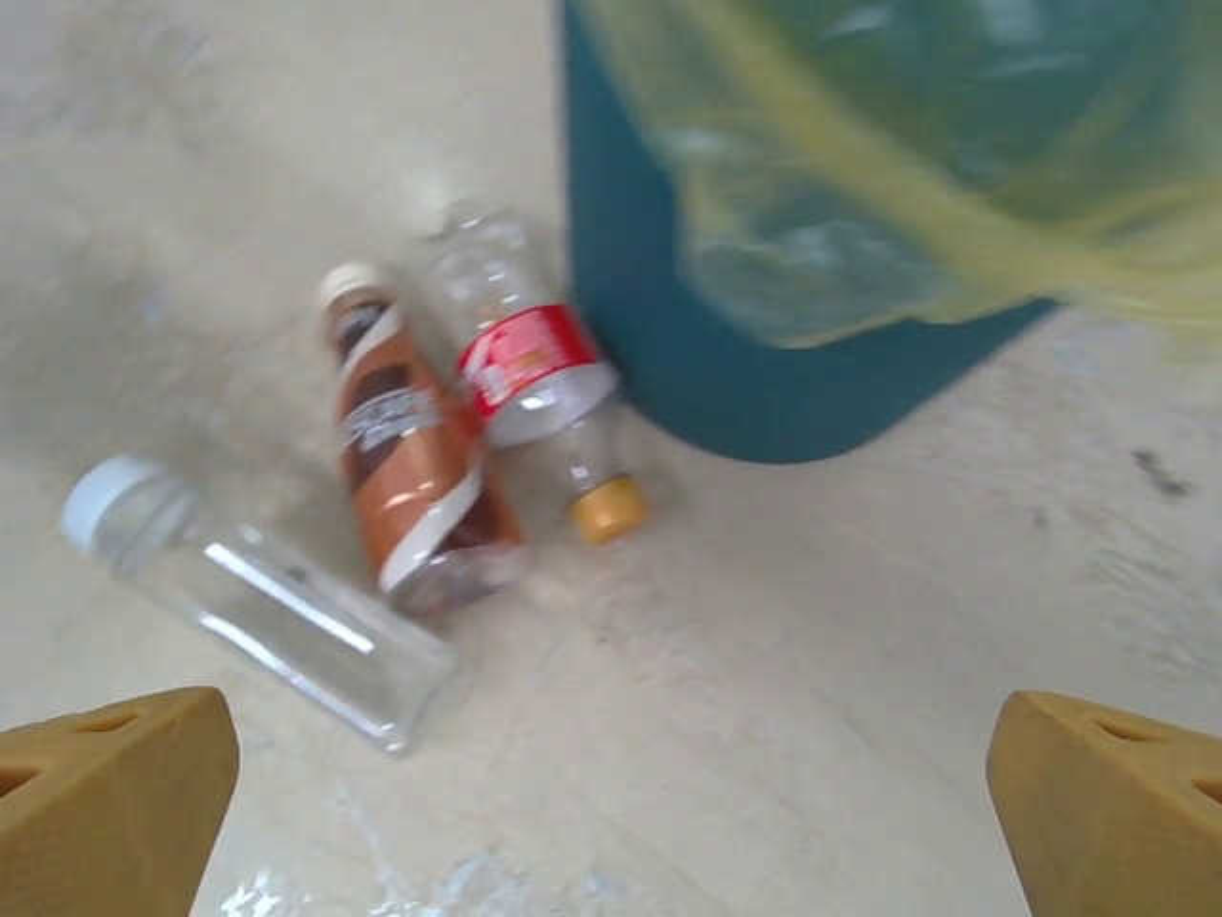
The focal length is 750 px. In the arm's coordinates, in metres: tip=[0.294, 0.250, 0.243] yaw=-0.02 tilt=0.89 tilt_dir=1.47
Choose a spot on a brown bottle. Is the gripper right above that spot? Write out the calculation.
Brown bottle: at (440, 526)
Going straight down, the gripper lands at: (556, 770)
Error right in the picture ≈ -0.046 m
Error up in the picture ≈ 0.078 m
Picture right, in the arm's axes = (cos(yaw), sin(yaw)) = (cos(-0.02), sin(-0.02)) = (1.000, -0.020)
Picture up, in the arm's axes = (-sin(yaw), cos(yaw)) = (0.020, 1.000)
Move = error right × picture right + error up × picture up = -0.046 × (1.000, -0.020) + 0.078 × (0.020, 1.000) = (-0.044, 0.079) m
New position = tip + move = (0.294, 0.250) + (-0.044, 0.079) = (0.250, 0.329) m
Distance to move = √((-0.044)² + 0.079²) = 0.090 m
Lined up (within 0.02 m)? 0.090 ≥ 0.02, so no
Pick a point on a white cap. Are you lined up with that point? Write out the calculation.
White cap: at (121, 472)
Going straight down, the gripper lands at: (556, 770)
Error right in the picture ≈ -0.167 m
Error up in the picture ≈ 0.099 m
Picture right, in the arm's axes = (cos(yaw), sin(yaw)) = (cos(-0.02), sin(-0.02)) = (1.000, -0.020)
Picture up, in the arm's axes = (-sin(yaw), cos(yaw)) = (0.020, 1.000)
Move = error right × picture right + error up × picture up = -0.167 × (1.000, -0.020) + 0.099 × (0.020, 1.000) = (-0.165, 0.102) m
New position = tip + move = (0.294, 0.250) + (-0.165, 0.102) = (0.129, 0.352) m
Distance to move = √((-0.165)² + 0.102²) = 0.194 m
Lined up (within 0.02 m)? 0.194 ≥ 0.02, so no
